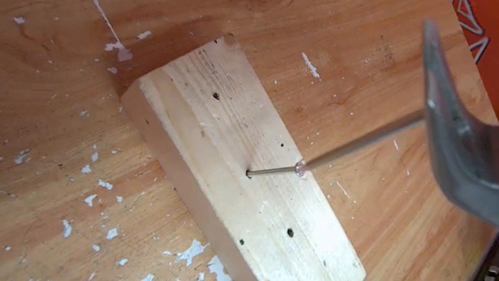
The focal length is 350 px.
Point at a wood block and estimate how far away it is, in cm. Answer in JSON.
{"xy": [199, 107], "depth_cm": 21.6}
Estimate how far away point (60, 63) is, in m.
0.211
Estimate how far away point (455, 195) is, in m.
0.106
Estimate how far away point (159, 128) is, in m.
0.205
